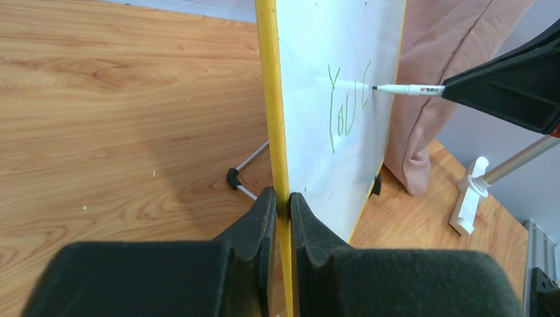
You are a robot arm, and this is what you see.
(1) At what distance from the camera does the marker near column 401, row 89 appear? In cm, please.
Solution: Estimated at 27.2 centimeters.
(2) Going 13 centimeters along the direction the fingers point: short of the whiteboard near column 339, row 34 still?
Solution: Nope.
(3) Do you need to move left to be aligned with the whiteboard near column 339, row 34?
Solution: Nope.
(4) Need the left-right offset of the marker near column 401, row 89 wrt the fingertips. In cm, please.
Solution: For the marker near column 401, row 89: 11.0 centimeters right.
